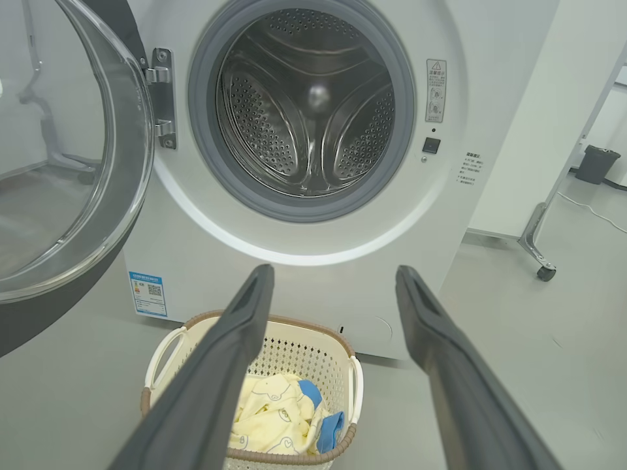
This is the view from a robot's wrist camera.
straight-line distance the dark bin located at 596,162 to the basket located at 287,336: 346 cm
est. distance the spot at pixel 370,446 to the spot at pixel 25,46: 66 cm
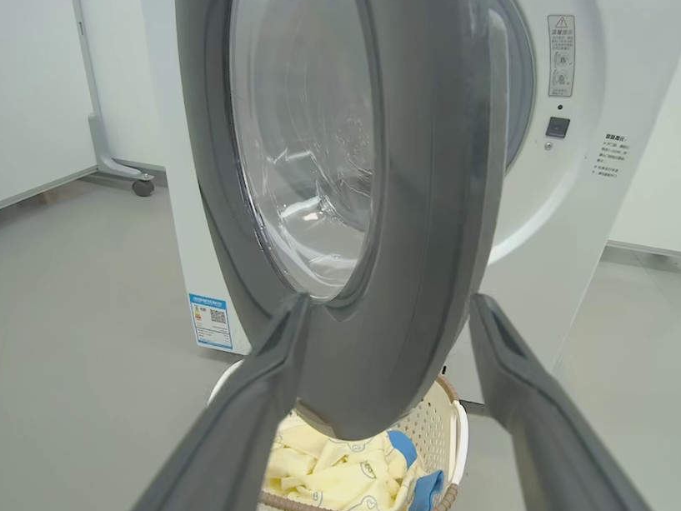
straight-line distance the spot at pixel 646,58 to the spot at pixel 565,93: 8 cm
est. distance the spot at pixel 92,17 to the spot at pixel 54,476: 115 cm
